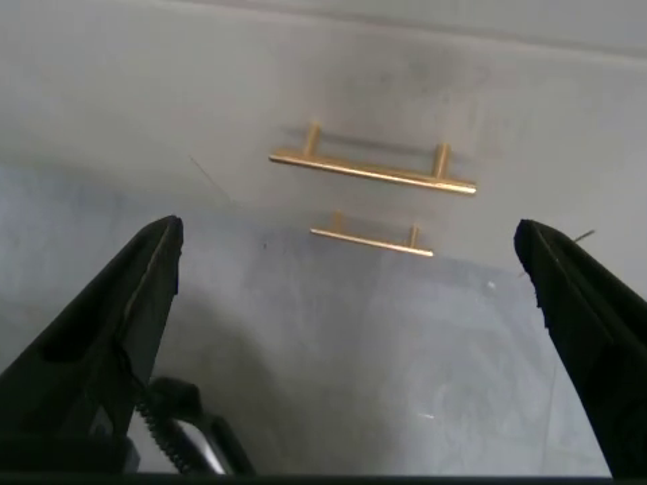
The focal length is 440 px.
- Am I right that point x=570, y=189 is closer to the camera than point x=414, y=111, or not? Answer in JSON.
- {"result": false}
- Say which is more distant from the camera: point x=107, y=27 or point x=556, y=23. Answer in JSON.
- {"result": "point x=107, y=27"}
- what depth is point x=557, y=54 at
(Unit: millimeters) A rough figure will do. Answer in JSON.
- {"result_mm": 191}
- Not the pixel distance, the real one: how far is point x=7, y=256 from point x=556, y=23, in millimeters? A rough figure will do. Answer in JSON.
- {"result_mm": 947}
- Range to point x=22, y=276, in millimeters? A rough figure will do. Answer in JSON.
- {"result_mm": 804}
